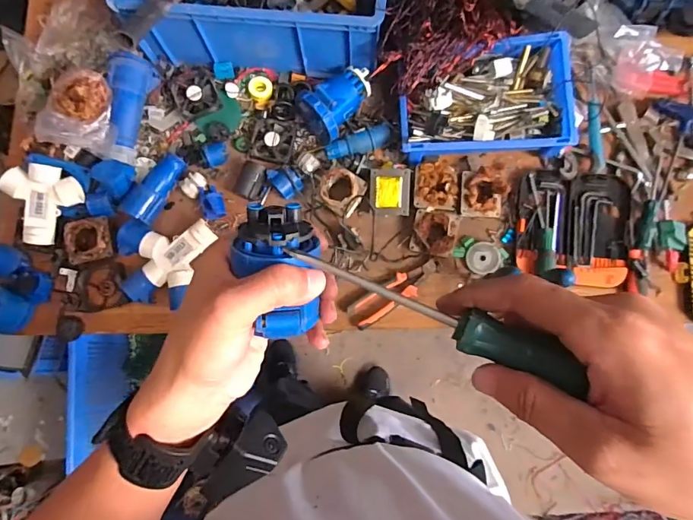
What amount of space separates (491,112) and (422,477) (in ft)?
2.15

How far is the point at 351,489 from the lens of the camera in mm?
410

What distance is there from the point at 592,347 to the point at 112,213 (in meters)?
0.89

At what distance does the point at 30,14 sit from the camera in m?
0.99

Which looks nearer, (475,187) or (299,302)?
(299,302)

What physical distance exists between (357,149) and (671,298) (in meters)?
0.66

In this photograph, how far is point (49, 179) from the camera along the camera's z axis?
0.81 metres

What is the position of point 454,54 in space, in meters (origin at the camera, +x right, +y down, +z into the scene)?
(0.198, -0.379, 0.814)

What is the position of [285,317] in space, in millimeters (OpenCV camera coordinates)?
(-32, 30, 233)

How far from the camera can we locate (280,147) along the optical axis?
881mm

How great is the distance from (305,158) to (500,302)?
712 mm

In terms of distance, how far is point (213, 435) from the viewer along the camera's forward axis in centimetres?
27.0

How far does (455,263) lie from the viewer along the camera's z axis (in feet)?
2.84

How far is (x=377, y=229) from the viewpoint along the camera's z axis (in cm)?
85.7

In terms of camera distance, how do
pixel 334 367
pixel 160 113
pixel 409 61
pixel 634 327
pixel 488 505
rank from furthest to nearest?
pixel 334 367 > pixel 160 113 > pixel 409 61 > pixel 488 505 > pixel 634 327

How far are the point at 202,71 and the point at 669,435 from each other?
3.151 feet

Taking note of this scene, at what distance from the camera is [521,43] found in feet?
2.69

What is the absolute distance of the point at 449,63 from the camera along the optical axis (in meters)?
0.82

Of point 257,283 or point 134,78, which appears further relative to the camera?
point 134,78

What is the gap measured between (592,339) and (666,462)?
4.7 centimetres

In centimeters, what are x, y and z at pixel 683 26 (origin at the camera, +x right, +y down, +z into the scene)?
(65.1, -45.0, 85.2)

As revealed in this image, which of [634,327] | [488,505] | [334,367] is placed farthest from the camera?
[334,367]

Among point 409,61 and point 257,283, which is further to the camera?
point 409,61
